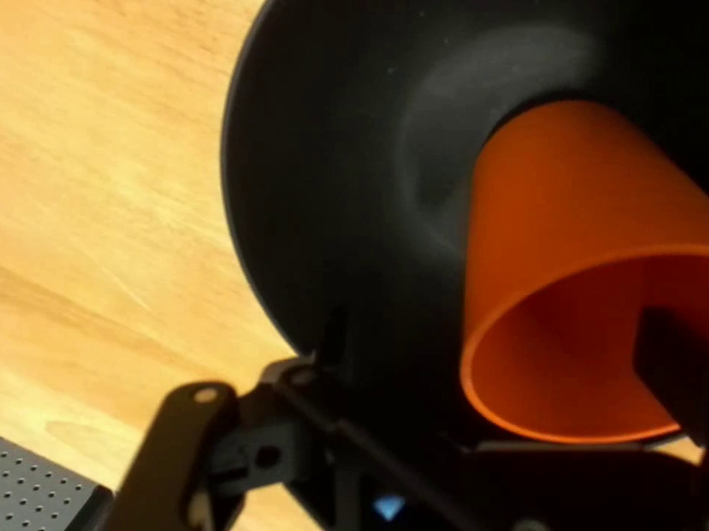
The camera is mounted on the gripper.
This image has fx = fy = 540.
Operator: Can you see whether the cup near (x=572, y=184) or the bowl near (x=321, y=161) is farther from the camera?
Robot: the bowl
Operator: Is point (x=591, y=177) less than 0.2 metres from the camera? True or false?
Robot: true
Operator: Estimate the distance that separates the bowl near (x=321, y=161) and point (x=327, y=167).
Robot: 0.003 metres
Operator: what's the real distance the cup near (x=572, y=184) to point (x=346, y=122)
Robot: 0.084 metres
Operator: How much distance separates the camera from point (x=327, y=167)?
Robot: 0.189 metres
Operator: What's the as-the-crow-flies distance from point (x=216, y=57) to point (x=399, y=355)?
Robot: 0.134 metres
